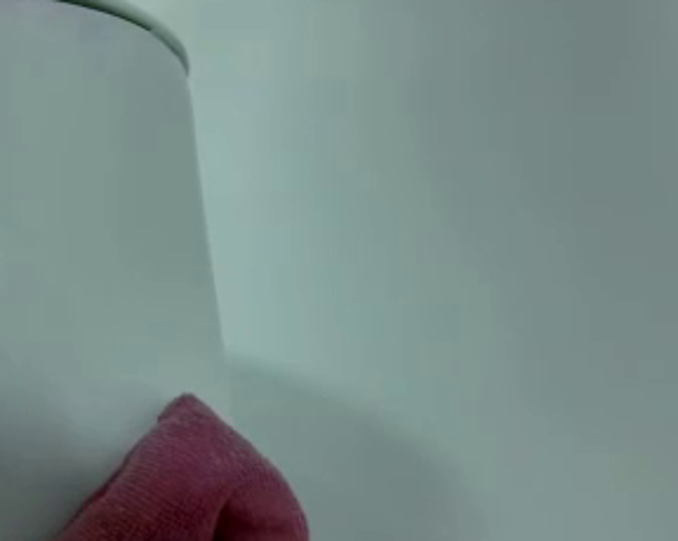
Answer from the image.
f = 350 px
- I'd like the distance from the camera to point (x=227, y=156). Measure in cm. Number only.
= 32.1
- Q: distance between point (x=540, y=139) and the red cloth seen at (x=187, y=497)? Measure in cm. Number only.
= 22.5
- Quick one: the red cloth seen at (x=187, y=497) or point (x=453, y=85), which is farther out from the camera?
= point (x=453, y=85)
